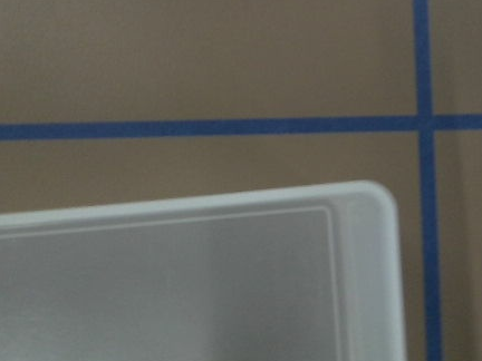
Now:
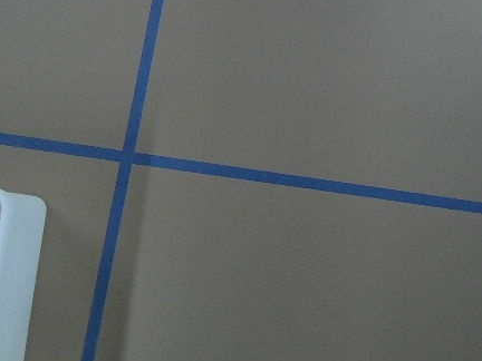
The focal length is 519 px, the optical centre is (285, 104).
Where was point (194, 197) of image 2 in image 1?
out of view
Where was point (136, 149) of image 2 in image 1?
[435, 111]
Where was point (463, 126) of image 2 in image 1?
out of view
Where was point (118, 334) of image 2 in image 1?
[470, 353]
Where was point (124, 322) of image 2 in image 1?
[473, 336]
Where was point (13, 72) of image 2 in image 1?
[258, 38]
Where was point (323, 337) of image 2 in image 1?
out of view
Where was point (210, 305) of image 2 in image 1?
out of view
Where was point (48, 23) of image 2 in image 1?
out of view
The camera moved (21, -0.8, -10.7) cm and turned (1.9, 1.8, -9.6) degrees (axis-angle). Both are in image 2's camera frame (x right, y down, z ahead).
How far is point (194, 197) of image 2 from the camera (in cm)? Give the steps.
Same point in image 1: out of view, so can't triangulate
Estimated depth ≈ 44.4 cm
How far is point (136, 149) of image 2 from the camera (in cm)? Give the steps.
Same point in image 1: (435, 111)
Lens distortion: small
Without the rotation = (435, 111) rotated by (-1.9, -1.8, 9.6) degrees = (413, 151)
Parallax in x = 413 - 136 = 277 px
Pixels from centre = 413 - 285 = 128 px
Depth = (focal length · move right - pixels from centre · move ahead) / parallax = (519 · 21 - 128 · (-10.7)) / 277 = (10899 - (-1369.6)) / 277 = 12268.6 / 277 = 44.3 cm
